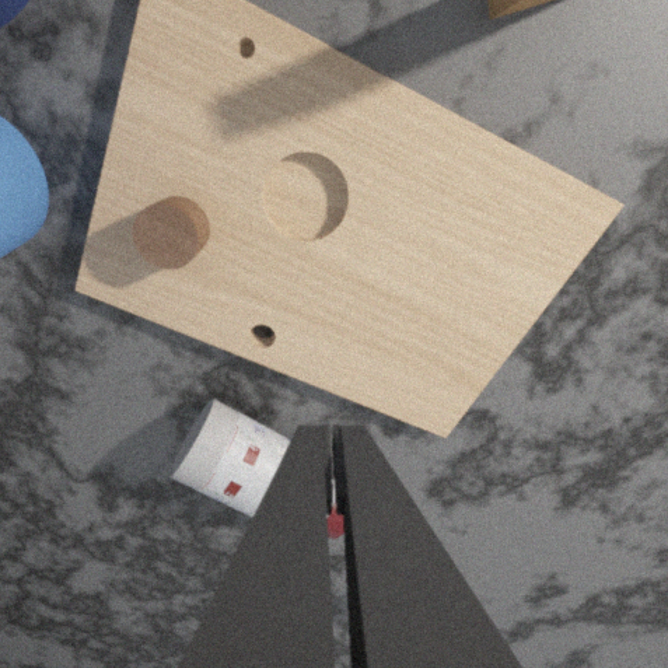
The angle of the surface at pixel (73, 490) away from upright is 90°.
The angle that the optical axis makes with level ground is 64°.
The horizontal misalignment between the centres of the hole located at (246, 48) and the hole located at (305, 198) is 0.058 m.
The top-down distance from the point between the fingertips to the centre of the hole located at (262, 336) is 0.041 m.
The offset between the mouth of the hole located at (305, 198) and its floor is 0.007 m.
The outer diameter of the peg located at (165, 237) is 0.026 m.
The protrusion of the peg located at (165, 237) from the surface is 0.021 m.
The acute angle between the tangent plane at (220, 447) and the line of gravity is 44°.
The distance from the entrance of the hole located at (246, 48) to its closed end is 0.006 m.
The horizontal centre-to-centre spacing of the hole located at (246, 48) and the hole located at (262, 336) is 0.120 m.
